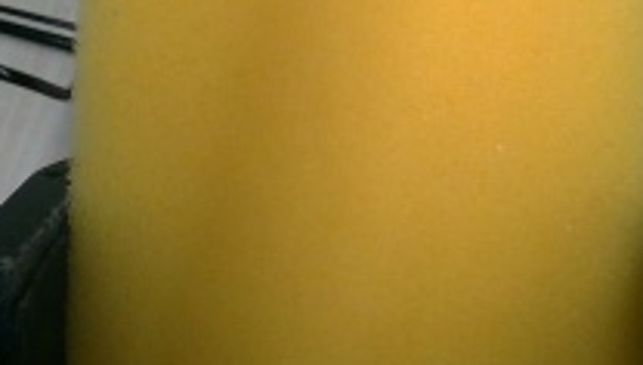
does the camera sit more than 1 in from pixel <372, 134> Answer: Yes.
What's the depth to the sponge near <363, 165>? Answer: I'd say 7.0 cm.
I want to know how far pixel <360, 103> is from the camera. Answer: That's 7.0 cm.
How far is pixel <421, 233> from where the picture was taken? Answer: 7.2 cm.
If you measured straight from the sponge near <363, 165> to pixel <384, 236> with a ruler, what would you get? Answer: About 0.8 cm, straight-line.
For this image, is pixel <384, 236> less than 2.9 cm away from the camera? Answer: No.
